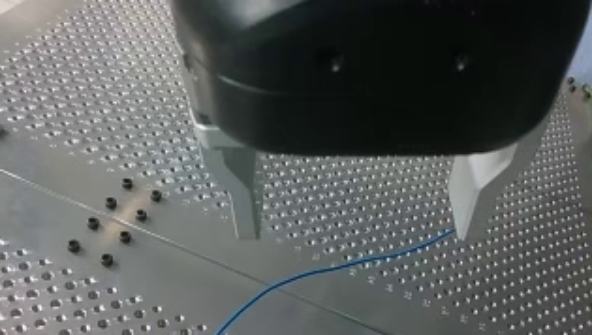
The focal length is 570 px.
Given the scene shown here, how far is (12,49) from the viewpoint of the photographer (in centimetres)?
66.2

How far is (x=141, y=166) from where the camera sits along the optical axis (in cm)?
58.8

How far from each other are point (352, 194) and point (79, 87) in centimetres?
32.5

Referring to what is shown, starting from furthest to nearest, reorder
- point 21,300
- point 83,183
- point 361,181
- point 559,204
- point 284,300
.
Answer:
point 559,204, point 361,181, point 83,183, point 284,300, point 21,300

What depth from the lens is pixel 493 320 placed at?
562mm

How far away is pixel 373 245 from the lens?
59.5cm

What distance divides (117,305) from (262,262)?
0.14 metres

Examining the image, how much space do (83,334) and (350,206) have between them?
0.31 m

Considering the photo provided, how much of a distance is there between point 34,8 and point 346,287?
51.9 centimetres

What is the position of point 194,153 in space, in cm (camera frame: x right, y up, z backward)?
(-11.0, 1.5, -62.5)

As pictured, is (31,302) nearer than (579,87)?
Yes

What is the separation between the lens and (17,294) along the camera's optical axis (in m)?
0.45

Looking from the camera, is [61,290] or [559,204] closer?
[61,290]

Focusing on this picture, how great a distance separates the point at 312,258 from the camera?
1.832 feet

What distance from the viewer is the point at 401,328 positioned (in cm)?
52.4

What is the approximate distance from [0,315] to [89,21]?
1.421ft

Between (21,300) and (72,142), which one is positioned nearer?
(21,300)

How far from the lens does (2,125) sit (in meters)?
0.57

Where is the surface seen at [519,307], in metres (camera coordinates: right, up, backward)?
(0.235, -0.147, -0.586)

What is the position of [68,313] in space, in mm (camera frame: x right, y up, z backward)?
(-177, -114, -446)

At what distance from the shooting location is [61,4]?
2.480 ft

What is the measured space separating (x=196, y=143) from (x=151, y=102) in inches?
3.09

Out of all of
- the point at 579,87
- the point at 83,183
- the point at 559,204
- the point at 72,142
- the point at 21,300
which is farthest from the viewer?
the point at 579,87
